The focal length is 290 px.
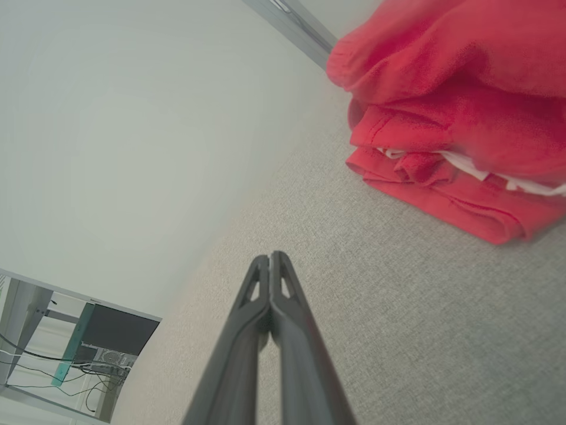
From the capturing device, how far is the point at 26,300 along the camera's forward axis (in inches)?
35.17

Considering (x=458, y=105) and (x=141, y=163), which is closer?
(x=458, y=105)

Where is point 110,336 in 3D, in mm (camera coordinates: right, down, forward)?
(-756, 545, 1219)

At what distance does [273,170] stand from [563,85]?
0.32 metres

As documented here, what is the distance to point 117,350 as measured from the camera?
121.3 cm

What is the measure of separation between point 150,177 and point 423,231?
2.265 feet

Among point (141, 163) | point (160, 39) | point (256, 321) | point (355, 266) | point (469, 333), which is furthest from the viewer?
point (141, 163)

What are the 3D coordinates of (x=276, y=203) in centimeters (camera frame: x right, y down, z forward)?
(-0.9, -1.1, 34.7)

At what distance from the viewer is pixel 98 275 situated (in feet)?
2.65

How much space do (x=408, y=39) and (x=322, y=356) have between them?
0.507 feet

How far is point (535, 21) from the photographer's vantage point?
10.9cm

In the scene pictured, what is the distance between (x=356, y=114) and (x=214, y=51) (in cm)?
51.7

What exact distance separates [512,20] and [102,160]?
2.491 ft

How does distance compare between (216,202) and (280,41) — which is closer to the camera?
(280,41)

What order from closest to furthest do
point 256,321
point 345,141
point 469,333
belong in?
point 256,321 → point 469,333 → point 345,141

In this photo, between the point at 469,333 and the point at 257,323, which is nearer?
the point at 257,323

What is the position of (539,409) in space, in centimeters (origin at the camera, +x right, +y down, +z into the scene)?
(9.6, 7.4, 10.8)

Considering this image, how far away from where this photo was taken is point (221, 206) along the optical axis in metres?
0.81

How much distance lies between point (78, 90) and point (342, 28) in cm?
58.8

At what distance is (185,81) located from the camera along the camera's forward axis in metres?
0.62

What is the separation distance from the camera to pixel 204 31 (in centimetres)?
58.4

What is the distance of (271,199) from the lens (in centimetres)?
36.6

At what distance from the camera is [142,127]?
651mm
